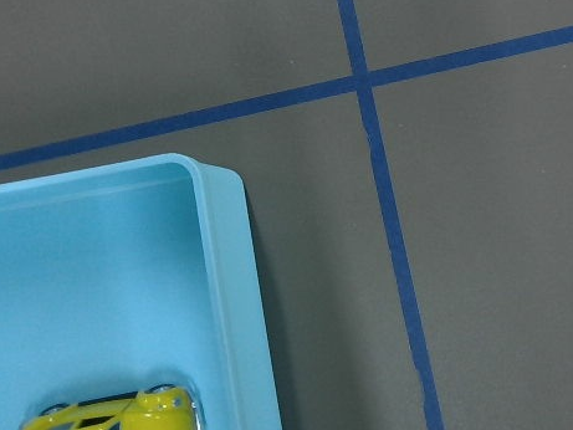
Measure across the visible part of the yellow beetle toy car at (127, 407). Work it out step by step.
True span ≈ 9.9 cm
Edge pixels: (49, 407), (198, 407)
Span in pixels = 198 − 49 = 149 px
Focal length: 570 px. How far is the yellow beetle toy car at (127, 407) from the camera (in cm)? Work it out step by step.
Distance = focal length × true span / span in pixels = 570 × 9.9 / 149 = 37.9 cm
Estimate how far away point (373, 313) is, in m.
0.368
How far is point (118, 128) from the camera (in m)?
0.385
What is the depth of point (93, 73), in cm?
38.9
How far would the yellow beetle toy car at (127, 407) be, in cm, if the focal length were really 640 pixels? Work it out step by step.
Distance = focal length × true span / span in pixels = 640 × 9.9 / 149 = 42.5 cm
